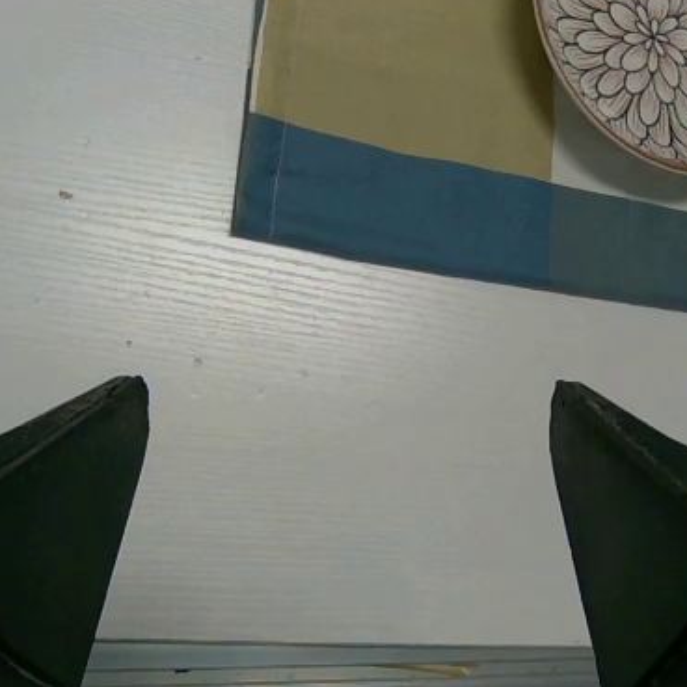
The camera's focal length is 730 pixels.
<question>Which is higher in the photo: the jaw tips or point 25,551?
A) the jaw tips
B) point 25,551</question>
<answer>A</answer>
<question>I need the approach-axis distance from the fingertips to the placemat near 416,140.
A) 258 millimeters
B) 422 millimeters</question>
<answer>A</answer>
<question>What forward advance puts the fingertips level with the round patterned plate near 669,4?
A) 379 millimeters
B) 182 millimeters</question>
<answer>A</answer>
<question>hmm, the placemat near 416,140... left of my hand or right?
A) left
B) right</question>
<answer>B</answer>
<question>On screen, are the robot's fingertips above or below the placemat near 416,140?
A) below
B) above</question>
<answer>A</answer>
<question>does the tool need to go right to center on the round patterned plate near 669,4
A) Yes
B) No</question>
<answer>A</answer>
